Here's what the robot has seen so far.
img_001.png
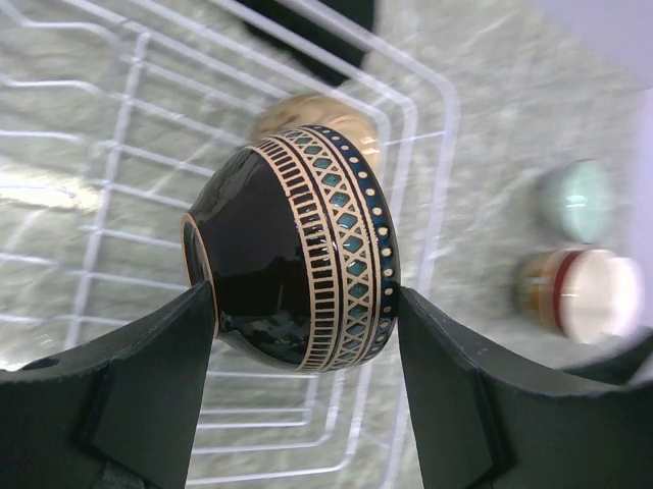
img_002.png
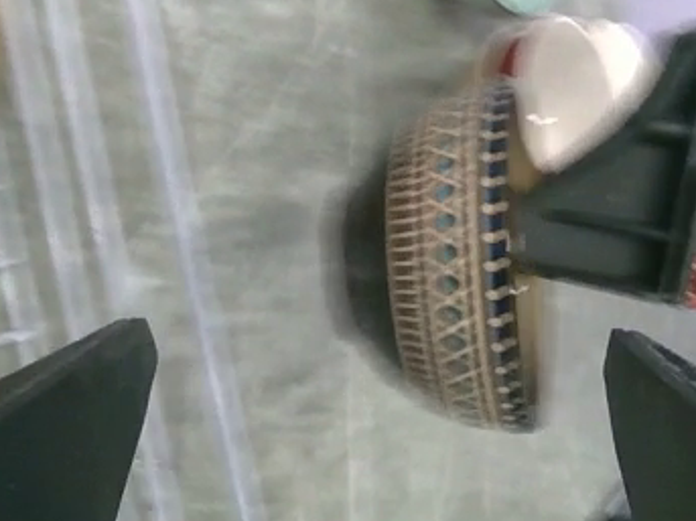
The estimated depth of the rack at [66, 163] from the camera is 36 centimeters.
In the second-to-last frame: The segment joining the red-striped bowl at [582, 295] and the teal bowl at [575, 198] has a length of 15 centimeters.
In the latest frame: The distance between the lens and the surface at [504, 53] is 47 centimeters.
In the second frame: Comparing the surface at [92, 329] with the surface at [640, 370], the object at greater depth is the surface at [92, 329].
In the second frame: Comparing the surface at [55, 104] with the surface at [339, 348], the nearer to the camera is the surface at [55, 104].
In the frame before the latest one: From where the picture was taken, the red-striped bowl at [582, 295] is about 46 centimeters away.
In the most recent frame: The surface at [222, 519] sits 39 centimeters from the camera.
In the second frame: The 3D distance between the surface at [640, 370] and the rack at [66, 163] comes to 30 centimeters.
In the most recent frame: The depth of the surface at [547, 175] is 30 centimeters.
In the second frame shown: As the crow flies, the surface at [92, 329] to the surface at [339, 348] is 15 centimeters.
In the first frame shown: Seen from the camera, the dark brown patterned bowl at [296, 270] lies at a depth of 13 centimeters.
